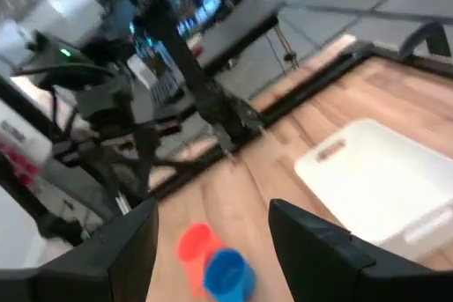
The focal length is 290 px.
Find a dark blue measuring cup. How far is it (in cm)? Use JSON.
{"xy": [229, 283], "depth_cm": 48.9}
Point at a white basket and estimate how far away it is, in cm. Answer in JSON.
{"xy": [391, 187], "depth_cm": 42.9}
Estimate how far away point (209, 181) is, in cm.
75.5
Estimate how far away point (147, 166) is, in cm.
41.8
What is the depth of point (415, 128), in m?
0.479
